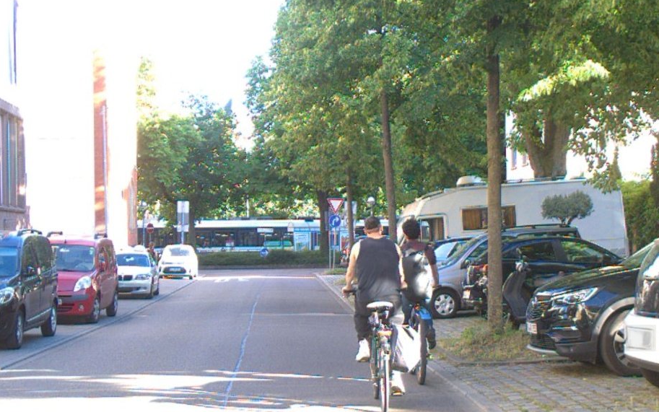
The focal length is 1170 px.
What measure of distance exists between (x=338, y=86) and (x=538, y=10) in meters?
13.2

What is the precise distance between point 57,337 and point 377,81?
9877mm

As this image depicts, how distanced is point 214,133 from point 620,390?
62.8 metres

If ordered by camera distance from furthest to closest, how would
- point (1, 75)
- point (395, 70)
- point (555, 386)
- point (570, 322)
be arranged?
point (1, 75)
point (395, 70)
point (570, 322)
point (555, 386)

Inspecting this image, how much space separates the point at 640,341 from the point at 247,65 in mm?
66870

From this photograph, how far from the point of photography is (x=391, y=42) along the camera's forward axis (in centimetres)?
2663

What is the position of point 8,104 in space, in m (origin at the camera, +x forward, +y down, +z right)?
(33.01, -2.76, -9.12)

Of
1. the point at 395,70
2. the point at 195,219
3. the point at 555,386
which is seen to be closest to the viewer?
the point at 555,386

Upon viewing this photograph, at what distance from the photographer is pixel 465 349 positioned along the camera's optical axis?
51.7 feet

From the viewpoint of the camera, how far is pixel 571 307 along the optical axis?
12498 millimetres

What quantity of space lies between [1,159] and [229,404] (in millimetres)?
23317

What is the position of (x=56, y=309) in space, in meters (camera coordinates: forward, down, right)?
(20.95, 1.77, -4.94)

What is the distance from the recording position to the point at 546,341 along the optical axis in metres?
13.3

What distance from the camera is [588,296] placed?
1262cm

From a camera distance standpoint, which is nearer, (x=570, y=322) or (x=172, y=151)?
(x=570, y=322)

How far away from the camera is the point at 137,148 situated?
2429 inches

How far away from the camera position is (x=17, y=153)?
3449 centimetres

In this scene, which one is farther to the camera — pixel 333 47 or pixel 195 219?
pixel 195 219

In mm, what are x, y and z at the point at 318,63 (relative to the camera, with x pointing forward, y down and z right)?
(27654, -3208, -267)

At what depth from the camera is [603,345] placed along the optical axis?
1271cm

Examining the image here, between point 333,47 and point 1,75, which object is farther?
point 1,75

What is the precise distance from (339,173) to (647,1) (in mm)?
28528

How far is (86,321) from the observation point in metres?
25.3
